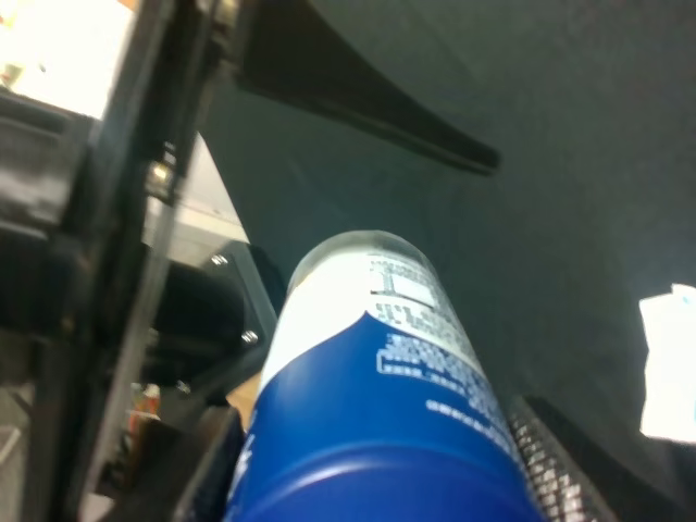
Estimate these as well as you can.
Please verify whether the lens is less than 200 millimeters from the spot at column 547, row 220. (Y/N)
N
which is deeper the spot at column 649, row 447 or the spot at column 536, row 79
Use a full sentence.
Comparing how far the spot at column 649, row 447 and the spot at column 536, row 79 are from the camera, the farther is the spot at column 536, row 79.
depth check: the spot at column 233, row 183 vs the spot at column 536, row 318, which is farther
Use a full sentence.
Measured from the camera, the farther of the spot at column 233, row 183 and the spot at column 536, row 318 is the spot at column 233, row 183.
Estimate depth: the spot at column 454, row 239. Use a full sentence.
Relative to the camera, the spot at column 454, row 239 sits at a depth of 474 millimeters.
